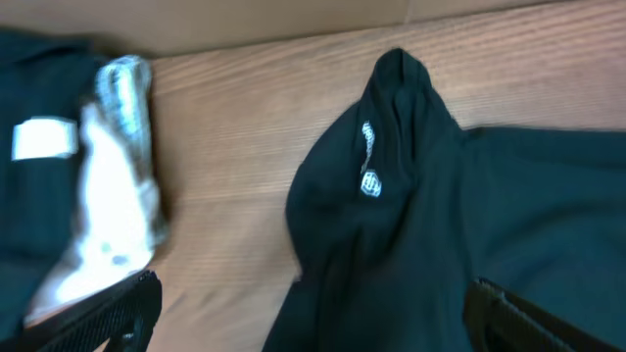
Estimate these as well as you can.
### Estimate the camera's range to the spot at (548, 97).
The depth is 29.4 cm.

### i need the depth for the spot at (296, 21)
Somewhere near 30.5 cm.

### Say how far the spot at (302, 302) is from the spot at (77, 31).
That's roughly 32.6 cm.

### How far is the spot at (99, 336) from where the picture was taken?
The spot at (99, 336) sits about 6.9 cm away.

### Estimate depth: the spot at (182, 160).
About 33.8 cm from the camera.

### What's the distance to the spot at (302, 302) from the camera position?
It's about 29.4 cm away.

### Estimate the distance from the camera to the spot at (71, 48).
28.2 cm or so.

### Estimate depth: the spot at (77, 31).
29.4 cm, roughly.

